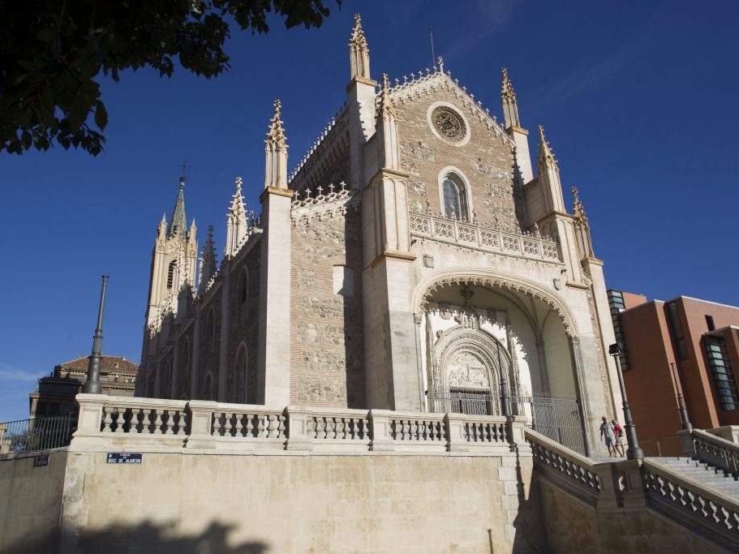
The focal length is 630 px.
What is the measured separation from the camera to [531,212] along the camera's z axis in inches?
992

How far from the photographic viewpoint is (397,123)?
903 inches

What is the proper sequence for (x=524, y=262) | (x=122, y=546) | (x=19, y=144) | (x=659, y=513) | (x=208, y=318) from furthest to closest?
1. (x=208, y=318)
2. (x=524, y=262)
3. (x=659, y=513)
4. (x=122, y=546)
5. (x=19, y=144)

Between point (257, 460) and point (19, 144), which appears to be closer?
point (19, 144)

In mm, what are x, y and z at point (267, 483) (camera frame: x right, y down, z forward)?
(-1837, 3704, 11305)

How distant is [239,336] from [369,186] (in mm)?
6853

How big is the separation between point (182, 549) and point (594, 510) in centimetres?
825

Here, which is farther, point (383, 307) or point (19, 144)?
point (383, 307)

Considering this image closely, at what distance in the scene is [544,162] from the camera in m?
24.8

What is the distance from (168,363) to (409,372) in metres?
19.7

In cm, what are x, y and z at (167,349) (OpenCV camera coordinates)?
(-1061, 379, 3309)

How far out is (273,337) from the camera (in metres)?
17.6

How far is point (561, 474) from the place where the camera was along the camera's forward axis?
46.4 ft

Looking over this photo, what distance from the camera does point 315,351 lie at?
18.3 m

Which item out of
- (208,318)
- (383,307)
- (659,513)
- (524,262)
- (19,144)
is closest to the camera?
(19,144)

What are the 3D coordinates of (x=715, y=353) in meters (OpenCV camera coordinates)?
(16.82, 3.70, 30.34)

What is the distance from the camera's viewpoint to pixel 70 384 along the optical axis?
170 feet

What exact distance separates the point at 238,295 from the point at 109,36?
1784 cm

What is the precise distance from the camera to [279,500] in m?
11.3

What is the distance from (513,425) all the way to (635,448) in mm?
2865

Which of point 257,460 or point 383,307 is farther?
point 383,307

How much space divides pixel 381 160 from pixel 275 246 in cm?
474

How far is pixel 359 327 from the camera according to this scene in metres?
19.5
